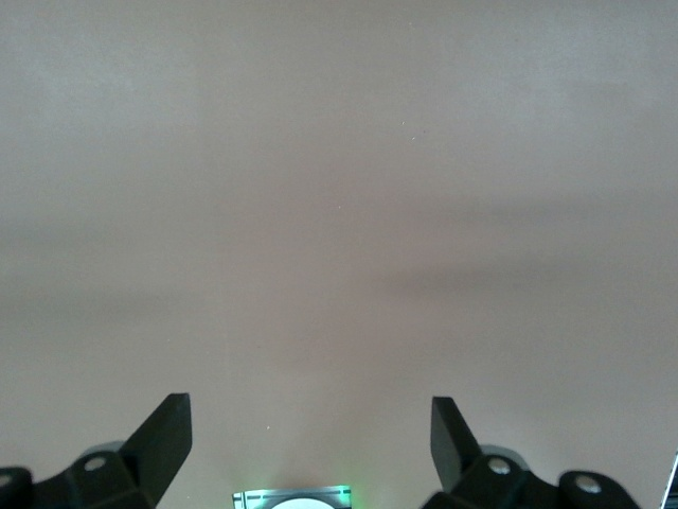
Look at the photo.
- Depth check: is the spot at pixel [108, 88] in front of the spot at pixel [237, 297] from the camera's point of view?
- yes
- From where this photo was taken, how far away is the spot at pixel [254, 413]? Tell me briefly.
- 62.7 centimetres, roughly.
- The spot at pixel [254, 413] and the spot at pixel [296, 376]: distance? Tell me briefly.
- roughly 9.0 centimetres
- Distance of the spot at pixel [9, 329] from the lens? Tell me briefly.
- It's about 56.1 centimetres away.
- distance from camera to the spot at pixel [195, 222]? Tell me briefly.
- That's 53.5 centimetres.
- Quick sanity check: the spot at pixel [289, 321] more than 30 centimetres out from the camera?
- yes
